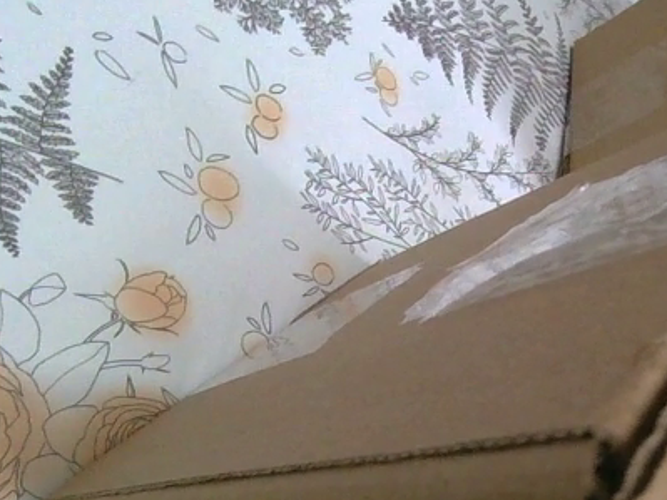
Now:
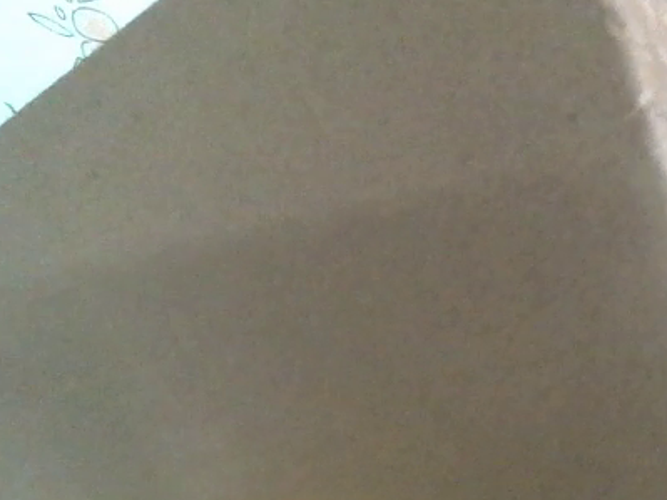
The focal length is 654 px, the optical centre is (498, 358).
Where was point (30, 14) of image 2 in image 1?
[161, 172]
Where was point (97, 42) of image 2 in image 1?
[217, 200]
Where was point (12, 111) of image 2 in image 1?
[124, 268]
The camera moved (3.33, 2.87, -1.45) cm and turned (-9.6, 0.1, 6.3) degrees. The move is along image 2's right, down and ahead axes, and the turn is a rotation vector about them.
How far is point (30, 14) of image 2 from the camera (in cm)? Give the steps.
Same point in image 1: (161, 172)
Lens distortion: small
Without the rotation = (161, 172) rotated by (9.6, -0.1, -6.3) degrees = (113, 88)
Parallax in x = 113 - 30 = 83 px
Pixels from centre = 113 - 498 = -385 px
Depth = (focal length × move right - pixels from centre × move ahead) / parallax = (654 × 3.33 - (-385) × (-1.45)) / 83 = (2177.82 - 558.25) / 83 = 1619.57 / 83 = 19.5 cm
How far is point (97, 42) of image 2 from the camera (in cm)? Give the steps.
Same point in image 1: (217, 200)
Lens distortion: small
Without the rotation = (217, 200) rotated by (9.6, -0.1, -6.3) degrees = (178, 113)
Parallax in x = 178 - 97 = 81 px
Pixels from centre = 178 - 498 = -320 px
Depth = (focal length × move right - pixels from centre × move ahead) / parallax = (654 × 3.33 - (-320) × (-1.45)) / 81 = (2177.82 - 464) / 81 = 1713.82 / 81 = 21.2 cm
